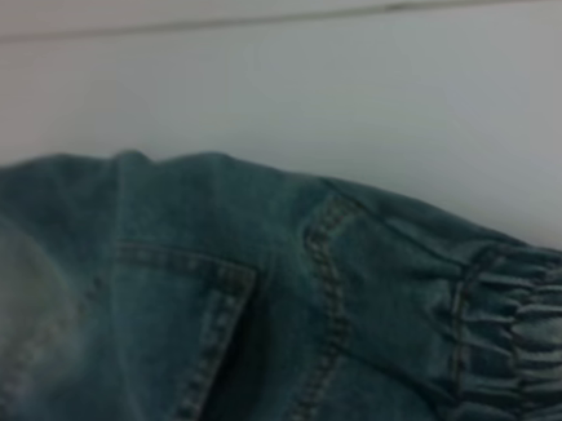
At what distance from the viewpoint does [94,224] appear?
0.375 metres

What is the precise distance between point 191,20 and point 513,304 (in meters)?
0.289

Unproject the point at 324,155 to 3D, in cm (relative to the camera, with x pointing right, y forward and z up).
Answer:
(2.1, 36.6, 2.6)

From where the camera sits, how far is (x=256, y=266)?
0.305 meters

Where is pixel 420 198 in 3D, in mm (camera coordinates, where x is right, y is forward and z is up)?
(59, 332, 5)

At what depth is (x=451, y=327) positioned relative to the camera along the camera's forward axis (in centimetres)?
24.9

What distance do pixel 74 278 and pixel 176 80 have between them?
0.429ft

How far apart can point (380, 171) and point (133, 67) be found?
187 mm

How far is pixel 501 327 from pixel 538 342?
12 millimetres

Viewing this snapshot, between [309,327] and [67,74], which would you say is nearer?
[309,327]

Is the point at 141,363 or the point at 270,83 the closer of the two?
the point at 141,363

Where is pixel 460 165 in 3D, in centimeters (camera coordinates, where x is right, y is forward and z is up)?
(7.6, 33.0, 1.9)

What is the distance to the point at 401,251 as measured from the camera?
0.884ft

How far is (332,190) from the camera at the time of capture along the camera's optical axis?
293 millimetres

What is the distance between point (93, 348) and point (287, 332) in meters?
0.102

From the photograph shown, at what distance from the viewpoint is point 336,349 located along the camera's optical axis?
10.87 inches

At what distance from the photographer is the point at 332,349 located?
27.7 centimetres

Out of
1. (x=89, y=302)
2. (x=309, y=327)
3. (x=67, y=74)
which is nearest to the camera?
(x=309, y=327)

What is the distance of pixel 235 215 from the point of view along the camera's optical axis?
316mm

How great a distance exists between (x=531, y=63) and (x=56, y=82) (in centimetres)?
29.3

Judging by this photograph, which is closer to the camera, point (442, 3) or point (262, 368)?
point (262, 368)

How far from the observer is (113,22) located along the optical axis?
0.495 m

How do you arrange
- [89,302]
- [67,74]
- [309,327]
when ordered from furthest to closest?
[67,74], [89,302], [309,327]
